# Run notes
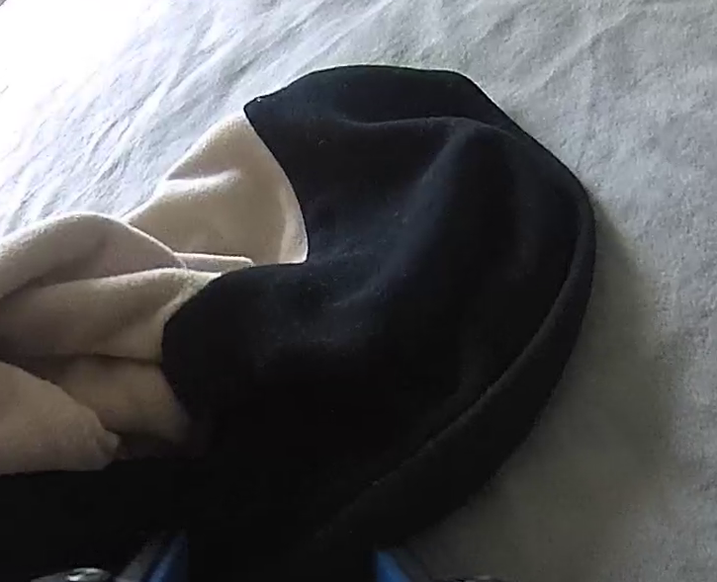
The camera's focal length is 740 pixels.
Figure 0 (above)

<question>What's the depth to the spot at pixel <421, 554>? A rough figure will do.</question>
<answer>Roughly 15 centimeters.</answer>
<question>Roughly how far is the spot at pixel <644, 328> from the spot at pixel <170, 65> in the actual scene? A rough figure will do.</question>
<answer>Straight line: 37 centimeters.</answer>
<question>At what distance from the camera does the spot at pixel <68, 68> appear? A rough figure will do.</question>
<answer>About 60 centimeters from the camera.</answer>
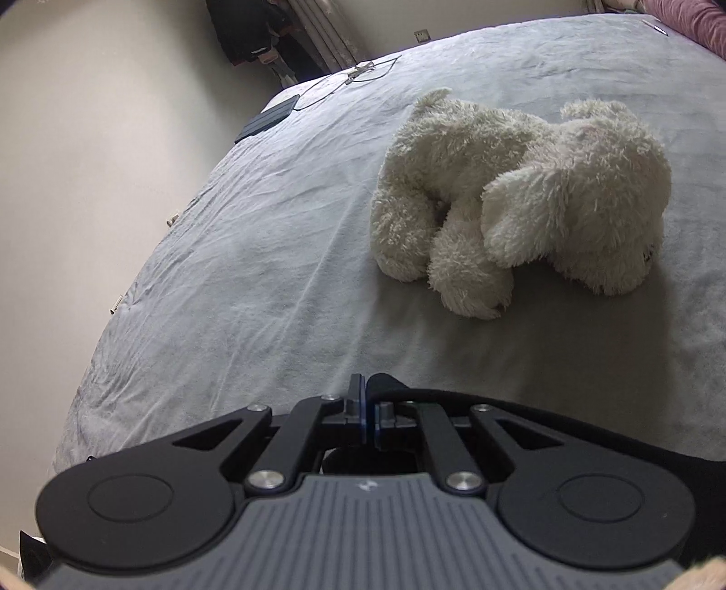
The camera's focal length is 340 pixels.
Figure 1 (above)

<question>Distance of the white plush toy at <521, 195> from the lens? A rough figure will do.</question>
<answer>Roughly 19 centimeters.</answer>
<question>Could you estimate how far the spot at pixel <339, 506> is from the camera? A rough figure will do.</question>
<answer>About 5 centimeters.</answer>
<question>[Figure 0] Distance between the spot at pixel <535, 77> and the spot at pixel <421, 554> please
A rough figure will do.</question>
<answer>They're about 18 centimeters apart.</answer>
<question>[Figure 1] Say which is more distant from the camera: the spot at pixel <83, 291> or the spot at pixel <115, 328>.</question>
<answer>The spot at pixel <83, 291> is the more distant one.</answer>
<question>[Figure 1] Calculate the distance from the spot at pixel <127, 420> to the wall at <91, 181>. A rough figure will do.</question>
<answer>They're about 125 centimeters apart.</answer>
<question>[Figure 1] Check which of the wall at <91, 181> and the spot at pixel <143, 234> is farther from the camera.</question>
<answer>The more distant is the spot at pixel <143, 234>.</answer>
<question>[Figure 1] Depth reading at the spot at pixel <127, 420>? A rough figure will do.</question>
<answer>About 41 centimeters from the camera.</answer>
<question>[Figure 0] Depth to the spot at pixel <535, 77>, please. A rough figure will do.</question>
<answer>That's 25 centimeters.</answer>
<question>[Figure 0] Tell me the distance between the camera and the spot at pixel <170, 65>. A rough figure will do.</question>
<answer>Close to 45 centimeters.</answer>
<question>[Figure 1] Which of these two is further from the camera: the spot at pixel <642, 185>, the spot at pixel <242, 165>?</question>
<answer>That's the spot at pixel <242, 165>.</answer>
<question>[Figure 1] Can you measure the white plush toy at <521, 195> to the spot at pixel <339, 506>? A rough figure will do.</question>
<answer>Close to 20 centimeters.</answer>
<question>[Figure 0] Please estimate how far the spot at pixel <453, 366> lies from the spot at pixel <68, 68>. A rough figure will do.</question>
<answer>Straight line: 56 centimeters.</answer>
